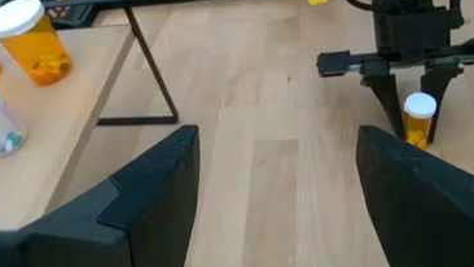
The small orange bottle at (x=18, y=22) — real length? 7.5 centimeters
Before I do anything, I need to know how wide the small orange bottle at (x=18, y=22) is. 4.0 centimeters
